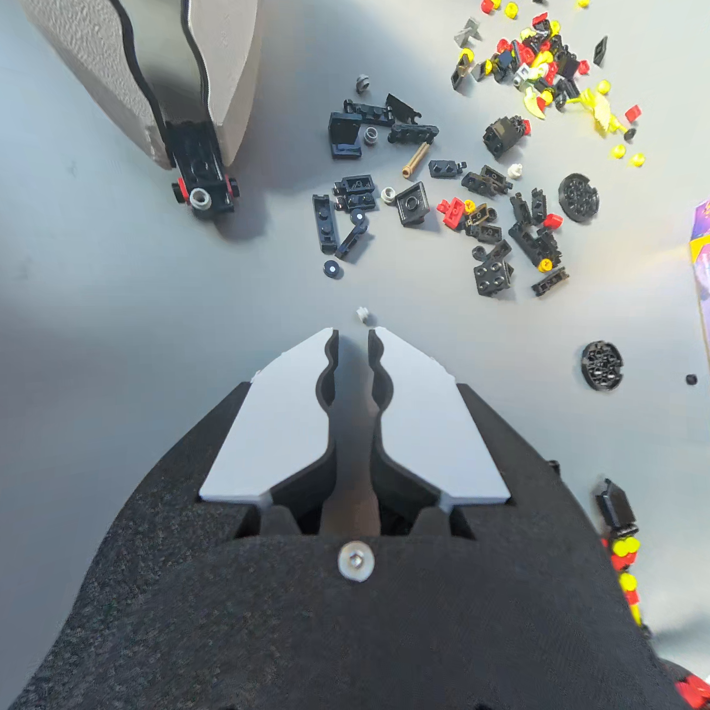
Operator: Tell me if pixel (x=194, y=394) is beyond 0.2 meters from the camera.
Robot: No
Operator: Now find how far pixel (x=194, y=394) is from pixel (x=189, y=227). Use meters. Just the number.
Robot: 0.08
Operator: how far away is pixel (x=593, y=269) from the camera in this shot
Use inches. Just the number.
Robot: 8
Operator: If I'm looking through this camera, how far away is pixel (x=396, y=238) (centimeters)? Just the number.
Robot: 16
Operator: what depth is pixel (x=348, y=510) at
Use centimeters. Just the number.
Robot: 14
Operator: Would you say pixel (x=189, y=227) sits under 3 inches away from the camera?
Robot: No
